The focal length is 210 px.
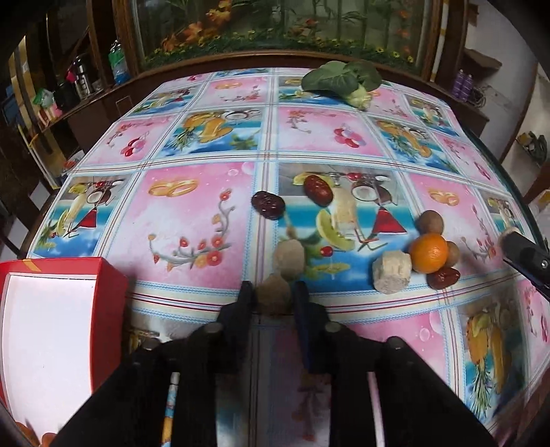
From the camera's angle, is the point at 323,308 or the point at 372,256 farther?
the point at 372,256

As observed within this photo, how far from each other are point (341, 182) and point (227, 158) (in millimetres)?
115

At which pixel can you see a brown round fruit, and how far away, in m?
[429, 221], 0.137 m

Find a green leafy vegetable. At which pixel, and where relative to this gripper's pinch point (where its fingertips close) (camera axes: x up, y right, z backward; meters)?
(344, 81), offset (0.283, 0.117, -0.138)

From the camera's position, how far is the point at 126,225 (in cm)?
15.9

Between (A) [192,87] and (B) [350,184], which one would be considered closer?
(B) [350,184]

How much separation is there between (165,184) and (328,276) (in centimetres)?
16.9

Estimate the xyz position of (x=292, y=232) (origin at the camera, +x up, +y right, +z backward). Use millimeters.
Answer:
(0, 14, -154)

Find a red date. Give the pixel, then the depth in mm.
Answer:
(443, 278), 115 mm

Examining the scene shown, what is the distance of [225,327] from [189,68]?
1.268m

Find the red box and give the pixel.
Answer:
(51, 330)

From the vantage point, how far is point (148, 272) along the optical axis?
135 millimetres

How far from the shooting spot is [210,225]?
0.158m

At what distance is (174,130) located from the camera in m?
0.251

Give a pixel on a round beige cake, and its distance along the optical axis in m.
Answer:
(272, 295), 0.117 m

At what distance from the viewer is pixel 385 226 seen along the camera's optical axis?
157 mm

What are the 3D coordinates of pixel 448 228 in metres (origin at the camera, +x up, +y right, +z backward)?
(0.004, 0.171, -0.155)

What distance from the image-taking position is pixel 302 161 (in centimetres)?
20.1

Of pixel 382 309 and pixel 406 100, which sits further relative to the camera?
pixel 406 100

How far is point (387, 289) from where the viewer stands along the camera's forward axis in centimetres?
12.0

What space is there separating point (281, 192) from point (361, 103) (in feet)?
0.808

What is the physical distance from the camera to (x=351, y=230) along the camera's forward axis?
0.155 metres
